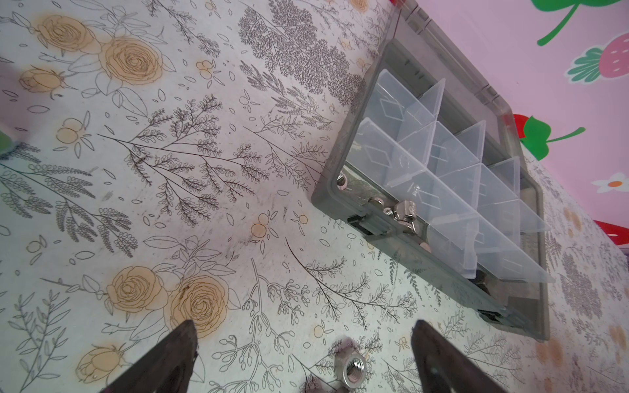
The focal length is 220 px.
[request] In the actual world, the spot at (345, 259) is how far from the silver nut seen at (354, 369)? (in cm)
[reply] approximately 8 centimetres
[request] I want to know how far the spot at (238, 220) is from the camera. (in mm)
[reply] approximately 180 millimetres
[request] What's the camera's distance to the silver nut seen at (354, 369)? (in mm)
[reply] approximately 183 millimetres
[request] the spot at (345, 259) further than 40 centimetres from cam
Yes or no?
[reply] no
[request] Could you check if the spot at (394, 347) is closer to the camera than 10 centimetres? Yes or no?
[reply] no
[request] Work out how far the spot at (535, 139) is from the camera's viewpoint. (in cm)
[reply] approximately 46 centimetres
